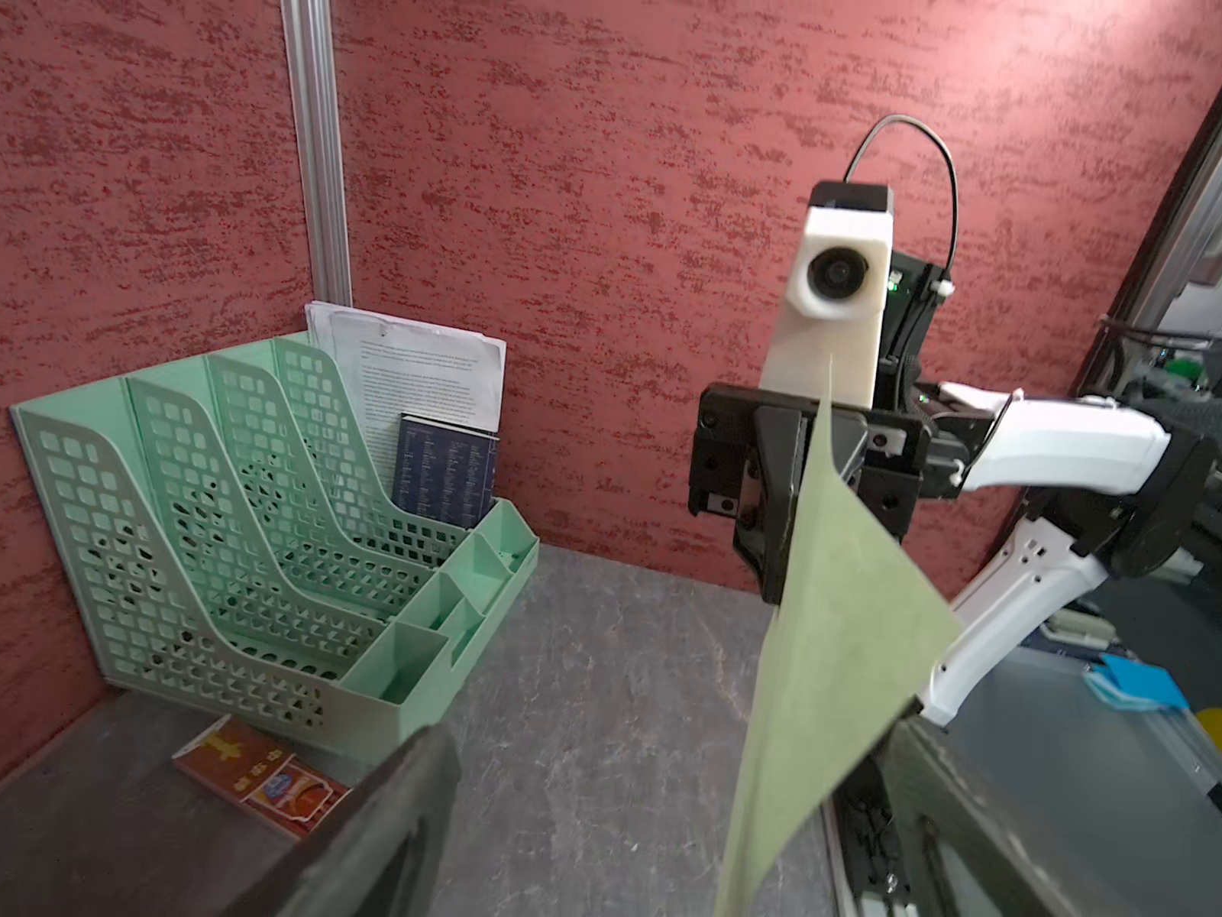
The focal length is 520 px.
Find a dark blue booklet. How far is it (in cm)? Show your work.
Location: (445, 453)
Opposite edges: (396, 461), (492, 483)
Span in pixels = sqrt((492 - 396)^2 + (483 - 461)^2) = 98 px
Actual span ≈ 13.0 cm
Distance from the camera = focal length * actual span / span in pixels = 520 * 13.0 / 98 = 69.0 cm
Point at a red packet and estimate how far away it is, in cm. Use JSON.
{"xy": [231, 759], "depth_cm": 45.9}
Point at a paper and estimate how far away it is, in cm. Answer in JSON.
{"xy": [415, 367], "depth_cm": 68.1}
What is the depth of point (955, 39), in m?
0.554
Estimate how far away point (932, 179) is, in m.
0.605
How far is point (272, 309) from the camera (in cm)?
63.0
